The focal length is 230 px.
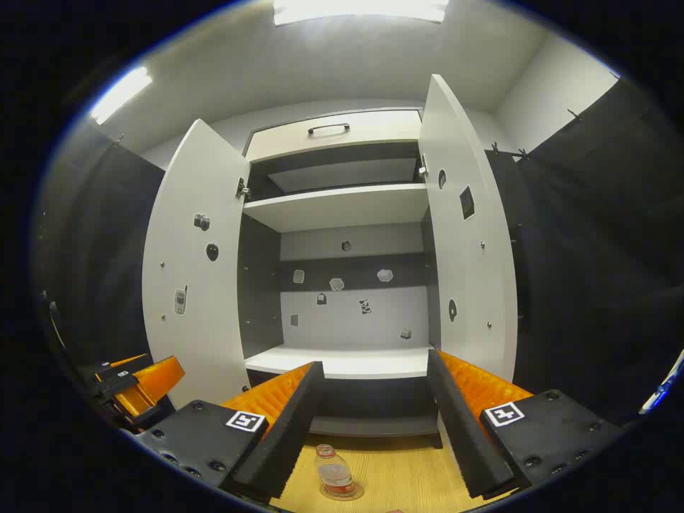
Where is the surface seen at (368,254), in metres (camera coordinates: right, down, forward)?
(0.092, -0.010, 0.778)

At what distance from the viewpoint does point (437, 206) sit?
0.419m

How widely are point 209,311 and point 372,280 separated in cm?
52.4

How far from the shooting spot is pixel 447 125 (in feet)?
0.876

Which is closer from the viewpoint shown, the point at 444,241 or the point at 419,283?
the point at 444,241

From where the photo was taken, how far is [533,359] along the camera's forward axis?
0.655 metres

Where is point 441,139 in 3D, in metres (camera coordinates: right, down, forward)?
(0.160, -0.227, 0.310)

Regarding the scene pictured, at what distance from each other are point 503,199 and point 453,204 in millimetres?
787

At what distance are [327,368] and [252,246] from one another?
1.367 feet

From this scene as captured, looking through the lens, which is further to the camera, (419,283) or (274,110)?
(274,110)

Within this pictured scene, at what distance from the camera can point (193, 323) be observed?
0.337 metres

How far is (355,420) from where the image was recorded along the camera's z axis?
1.697 ft

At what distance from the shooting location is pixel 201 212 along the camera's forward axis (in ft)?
1.247

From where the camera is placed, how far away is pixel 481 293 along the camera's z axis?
0.759 ft

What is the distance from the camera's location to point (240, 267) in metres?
0.541

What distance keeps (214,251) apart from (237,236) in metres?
0.105

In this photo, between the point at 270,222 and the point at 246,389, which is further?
the point at 270,222
